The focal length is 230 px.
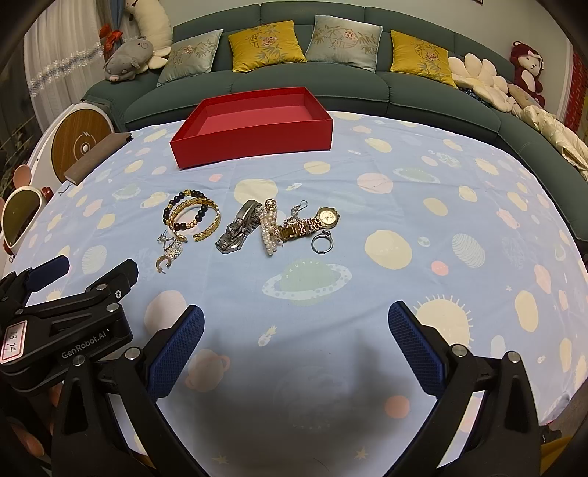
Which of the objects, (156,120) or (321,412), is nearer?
(321,412)

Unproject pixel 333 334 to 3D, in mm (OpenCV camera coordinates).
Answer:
(29, 71, 156)

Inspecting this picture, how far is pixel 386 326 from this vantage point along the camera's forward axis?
0.156 m

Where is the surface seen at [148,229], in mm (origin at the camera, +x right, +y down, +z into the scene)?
(-174, -11, 231)

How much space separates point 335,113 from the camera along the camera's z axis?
0.428 metres

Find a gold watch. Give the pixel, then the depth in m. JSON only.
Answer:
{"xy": [312, 222], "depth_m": 0.220}

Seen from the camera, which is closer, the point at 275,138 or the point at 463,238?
the point at 463,238

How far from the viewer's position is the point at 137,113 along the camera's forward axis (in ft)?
2.866

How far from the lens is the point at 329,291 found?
0.179m

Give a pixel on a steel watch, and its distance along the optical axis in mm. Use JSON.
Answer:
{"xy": [237, 226], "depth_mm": 211}

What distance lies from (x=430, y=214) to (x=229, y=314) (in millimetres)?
240

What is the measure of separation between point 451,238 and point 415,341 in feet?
0.605

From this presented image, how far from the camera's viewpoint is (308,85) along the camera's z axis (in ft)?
2.622

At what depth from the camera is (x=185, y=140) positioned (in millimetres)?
273

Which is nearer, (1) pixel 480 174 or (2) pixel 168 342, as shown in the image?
(2) pixel 168 342

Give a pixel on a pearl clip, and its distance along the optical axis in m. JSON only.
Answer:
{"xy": [268, 233], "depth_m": 0.205}

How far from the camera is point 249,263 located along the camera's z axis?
0.654 feet

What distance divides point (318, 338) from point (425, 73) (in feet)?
4.671

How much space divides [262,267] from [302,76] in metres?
0.965

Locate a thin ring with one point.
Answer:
(322, 243)

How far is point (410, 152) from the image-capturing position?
0.325 meters
